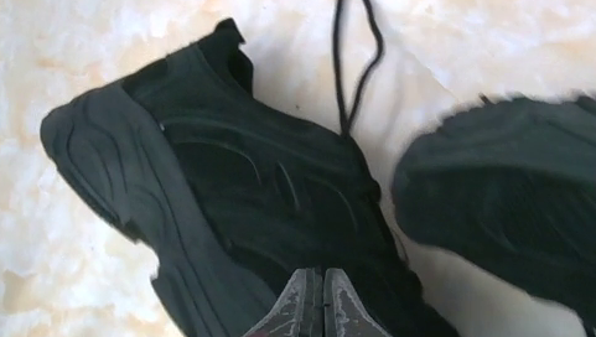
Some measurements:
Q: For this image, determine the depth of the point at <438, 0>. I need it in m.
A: Depth: 0.301 m.
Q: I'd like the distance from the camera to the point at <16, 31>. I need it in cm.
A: Depth: 44.2 cm.
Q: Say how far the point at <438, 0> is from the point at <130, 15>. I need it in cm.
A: Somewhere around 21.8 cm.
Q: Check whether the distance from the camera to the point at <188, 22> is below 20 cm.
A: No
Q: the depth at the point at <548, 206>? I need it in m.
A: Close to 0.156 m.
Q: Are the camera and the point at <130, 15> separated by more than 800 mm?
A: No
